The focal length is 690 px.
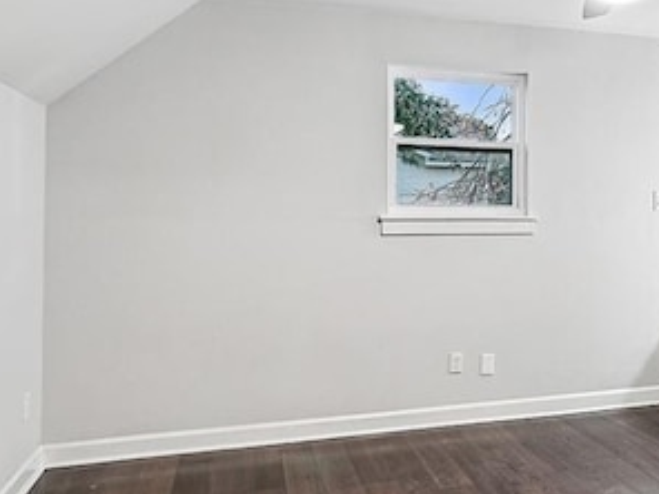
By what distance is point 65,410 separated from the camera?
392 cm

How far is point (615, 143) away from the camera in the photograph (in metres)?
4.21

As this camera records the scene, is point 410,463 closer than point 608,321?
Yes

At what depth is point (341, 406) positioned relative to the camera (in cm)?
406

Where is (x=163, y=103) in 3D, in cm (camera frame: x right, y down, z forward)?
(-84, -77, 389)

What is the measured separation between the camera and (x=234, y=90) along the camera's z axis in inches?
155

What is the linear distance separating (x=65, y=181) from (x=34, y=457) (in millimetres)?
1360

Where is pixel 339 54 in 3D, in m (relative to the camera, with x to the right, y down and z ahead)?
(0.08, -1.10, 3.97)

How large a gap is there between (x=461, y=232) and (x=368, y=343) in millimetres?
857

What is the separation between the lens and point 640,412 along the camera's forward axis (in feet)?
13.5

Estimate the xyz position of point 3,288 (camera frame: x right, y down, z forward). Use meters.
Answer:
(-1.33, 0.17, 3.29)

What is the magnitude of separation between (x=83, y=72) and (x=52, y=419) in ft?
5.76

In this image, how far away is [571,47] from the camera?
4139 millimetres

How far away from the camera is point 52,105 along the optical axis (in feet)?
12.6

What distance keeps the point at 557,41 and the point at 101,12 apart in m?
2.58

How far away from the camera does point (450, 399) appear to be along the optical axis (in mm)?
4136

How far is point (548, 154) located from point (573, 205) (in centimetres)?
37

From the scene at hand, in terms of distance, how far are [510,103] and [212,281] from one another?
208 centimetres

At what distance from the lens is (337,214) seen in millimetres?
4013
